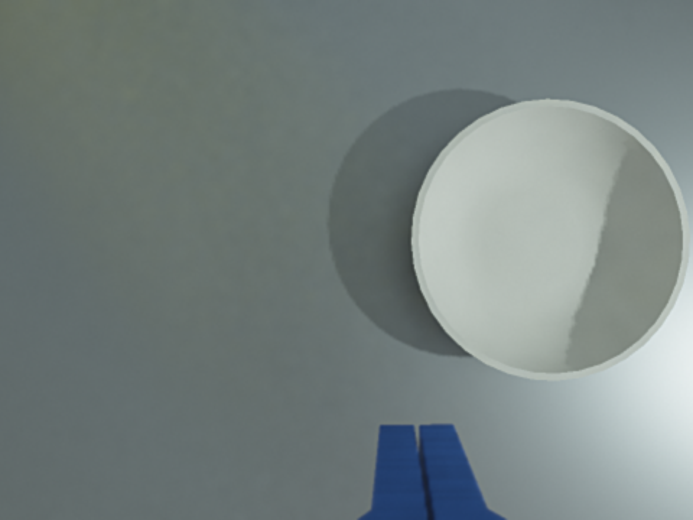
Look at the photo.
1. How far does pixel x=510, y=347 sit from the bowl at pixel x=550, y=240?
5.5 cm
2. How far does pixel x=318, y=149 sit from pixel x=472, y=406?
14.2 cm
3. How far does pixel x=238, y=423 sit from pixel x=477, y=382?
11.4 cm
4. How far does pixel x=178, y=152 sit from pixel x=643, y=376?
24.5 cm
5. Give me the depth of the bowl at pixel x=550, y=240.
26.4 cm
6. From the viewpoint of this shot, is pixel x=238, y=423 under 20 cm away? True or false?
False
